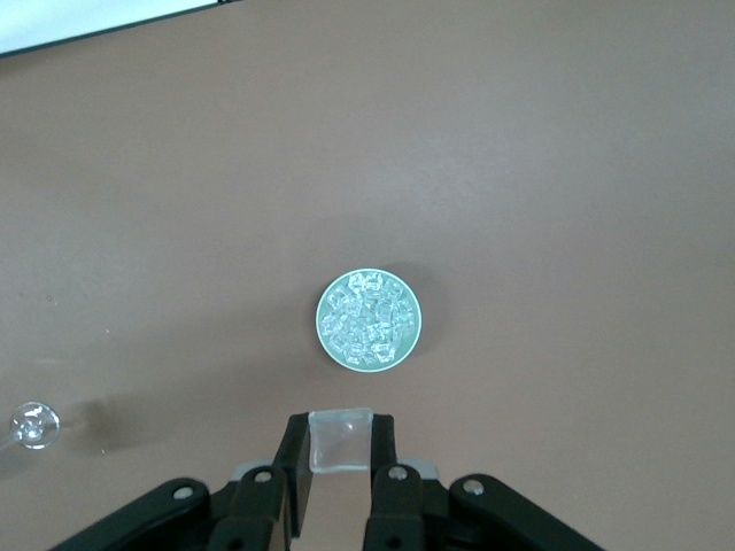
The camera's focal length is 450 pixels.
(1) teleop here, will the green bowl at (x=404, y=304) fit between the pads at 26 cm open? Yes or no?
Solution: yes
